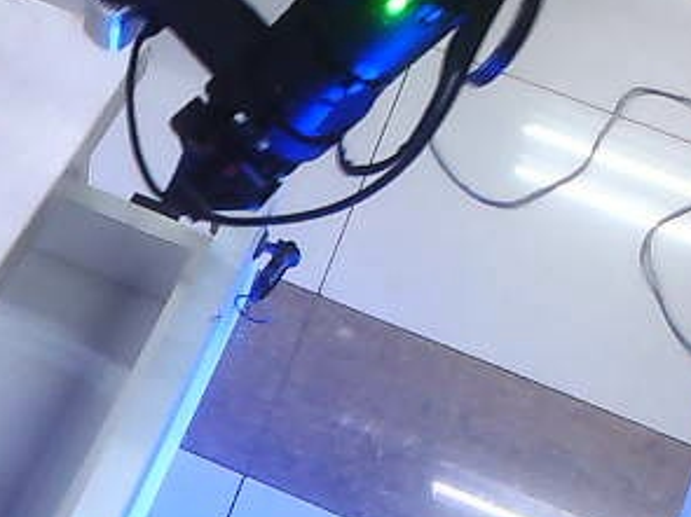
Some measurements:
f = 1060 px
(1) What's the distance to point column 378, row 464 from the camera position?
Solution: It's roughly 1.3 m from the lens.
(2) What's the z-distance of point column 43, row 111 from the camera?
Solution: It's 0.6 m away.
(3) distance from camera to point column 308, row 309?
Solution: Somewhere near 1.5 m.
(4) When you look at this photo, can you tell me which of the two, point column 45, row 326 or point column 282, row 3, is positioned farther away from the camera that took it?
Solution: The farther one is point column 282, row 3.
